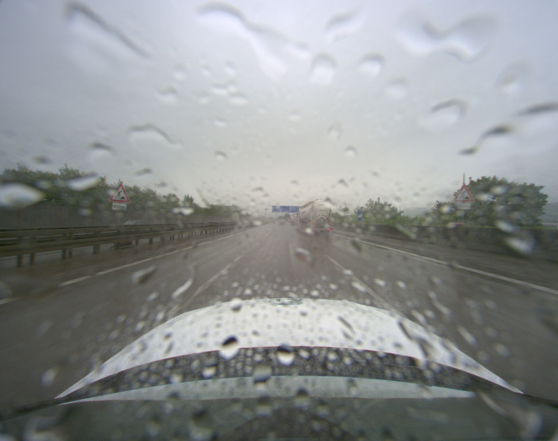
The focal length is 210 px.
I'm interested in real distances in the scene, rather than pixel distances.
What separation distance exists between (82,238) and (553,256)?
1954 cm

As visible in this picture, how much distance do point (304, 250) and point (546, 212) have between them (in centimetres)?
2025

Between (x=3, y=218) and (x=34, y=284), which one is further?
(x=3, y=218)

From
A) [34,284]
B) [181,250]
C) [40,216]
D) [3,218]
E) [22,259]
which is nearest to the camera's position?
[34,284]

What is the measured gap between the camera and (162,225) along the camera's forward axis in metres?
11.8

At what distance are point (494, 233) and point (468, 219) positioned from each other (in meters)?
12.2

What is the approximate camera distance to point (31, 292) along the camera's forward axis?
4652 mm

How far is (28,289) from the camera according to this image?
15.9 ft

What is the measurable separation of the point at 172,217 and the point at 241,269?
769 centimetres

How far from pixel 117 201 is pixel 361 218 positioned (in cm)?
2600

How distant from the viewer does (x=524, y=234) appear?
8484 millimetres

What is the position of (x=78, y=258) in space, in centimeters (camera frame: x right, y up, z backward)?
(-834, -157, -853)

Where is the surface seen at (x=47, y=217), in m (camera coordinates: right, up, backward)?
(-27.90, 0.20, -24.73)

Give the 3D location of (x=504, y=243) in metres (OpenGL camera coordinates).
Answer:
(9.77, -1.03, -9.20)

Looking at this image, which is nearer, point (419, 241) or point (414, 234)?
point (419, 241)

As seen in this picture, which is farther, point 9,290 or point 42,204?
point 42,204

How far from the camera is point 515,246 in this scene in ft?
28.6

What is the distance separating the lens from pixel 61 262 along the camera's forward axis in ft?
25.1

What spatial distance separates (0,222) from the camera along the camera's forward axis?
812 inches

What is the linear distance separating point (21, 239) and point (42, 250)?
1623 millimetres

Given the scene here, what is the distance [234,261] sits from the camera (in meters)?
8.02

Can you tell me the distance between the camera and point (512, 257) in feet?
27.5

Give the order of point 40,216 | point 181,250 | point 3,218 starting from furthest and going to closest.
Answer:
point 40,216, point 3,218, point 181,250
